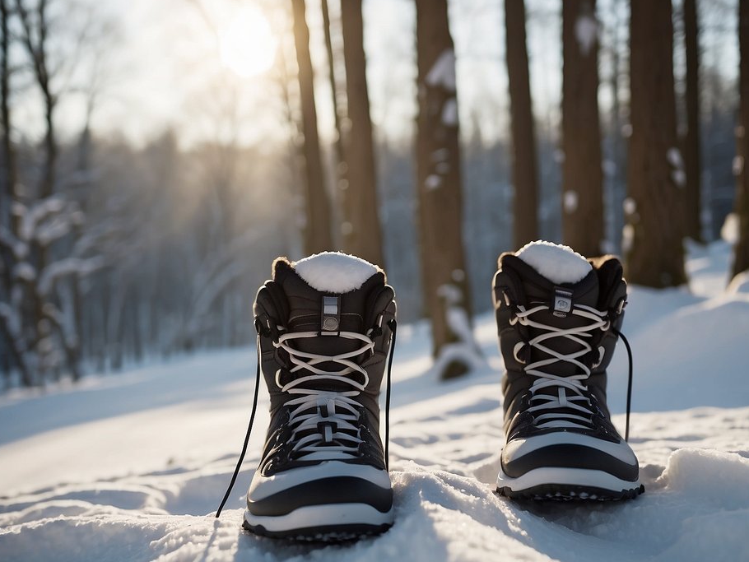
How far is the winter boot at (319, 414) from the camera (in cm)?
57.9
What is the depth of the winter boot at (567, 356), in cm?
62.1
